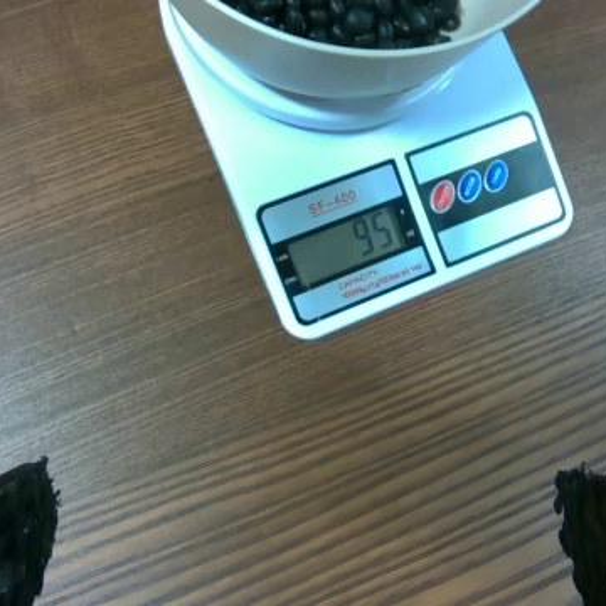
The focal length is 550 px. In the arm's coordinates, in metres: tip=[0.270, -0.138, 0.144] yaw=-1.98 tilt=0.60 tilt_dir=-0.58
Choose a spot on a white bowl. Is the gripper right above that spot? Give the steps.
White bowl: pixel (322, 69)
Spot straight below the gripper: (279, 425)
Error right in the picture ≈ 0.008 m
Error up in the picture ≈ 0.120 m
Picture right, in the arm's axes = (cos(yaw), sin(yaw)) = (cos(-1.98), sin(-1.98)) = (-0.398, -0.917)
Picture up, in the arm's axes = (-sin(yaw), cos(yaw)) = (0.917, -0.398)
Move = error right × picture right + error up × picture up = 0.008 × (-0.398, -0.917) + 0.120 × (0.917, -0.398) = (0.107, -0.055) m
Goal = tip + move = (0.270, -0.138) + (0.107, -0.055) = (0.377, -0.193) m
Distance to move = √(0.107² + (-0.055)²) = 0.120 m
Lined up (within 0.02 m)? 0.120 ≥ 0.02, so no
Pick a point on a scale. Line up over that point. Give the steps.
Scale: pixel (399, 187)
Spot straight below the gripper: (279, 425)
Error right in the picture ≈ 0.051 m
Error up in the picture ≈ 0.107 m
Picture right, in the arm's axes = (cos(yaw), sin(yaw)) = (cos(-1.98), sin(-1.98)) = (-0.398, -0.917)
Picture up, in the arm's axes = (-sin(yaw), cos(yaw)) = (0.917, -0.398)
Move = error right × picture right + error up × picture up = 0.051 × (-0.398, -0.917) + 0.107 × (0.917, -0.398) = (0.078, -0.089) m
Goal = tip + move = (0.270, -0.138) + (0.078, -0.089) = (0.348, -0.227) m
Distance to move = √(0.078² + (-0.089)²) = 0.118 m
Lined up already (within 0.02 m)? 0.118 ≥ 0.02, so no
